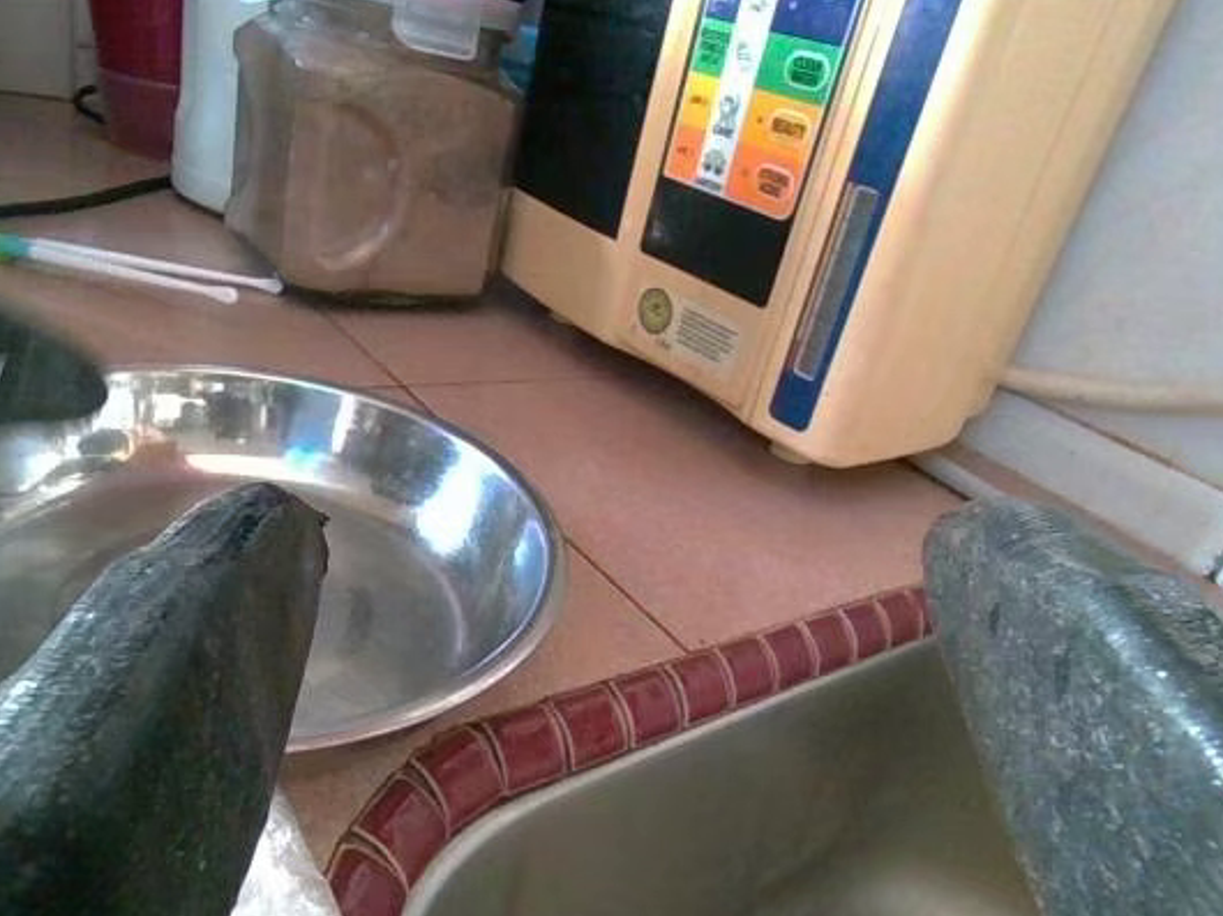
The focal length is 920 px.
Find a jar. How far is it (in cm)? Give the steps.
Pixel: (379, 132)
Edges: (239, 114), (510, 142)
Apparent size = √((510 - 239)² + (142 - 114)²) = 272 px
Real size ≈ 12.6 cm
Depth = focal length · real size / apparent size = 920 · 12.6 / 272 = 42.6 cm
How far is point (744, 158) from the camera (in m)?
0.338
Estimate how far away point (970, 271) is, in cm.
32.8
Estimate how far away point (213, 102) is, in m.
0.487
